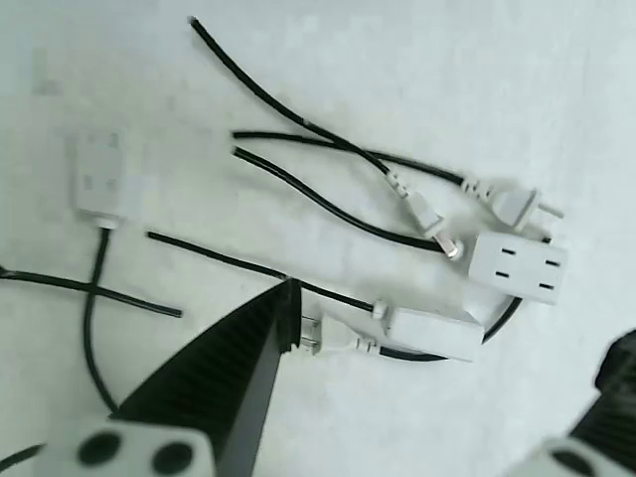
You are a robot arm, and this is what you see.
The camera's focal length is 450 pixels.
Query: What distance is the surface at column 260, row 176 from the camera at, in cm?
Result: 24.7cm
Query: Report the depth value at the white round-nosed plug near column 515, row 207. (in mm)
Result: 232mm
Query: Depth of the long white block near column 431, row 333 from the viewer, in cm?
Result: 22.6cm
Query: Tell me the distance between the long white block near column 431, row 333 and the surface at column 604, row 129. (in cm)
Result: 13.7cm
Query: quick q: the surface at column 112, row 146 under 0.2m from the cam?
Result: no
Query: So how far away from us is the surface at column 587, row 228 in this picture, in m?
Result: 0.239m
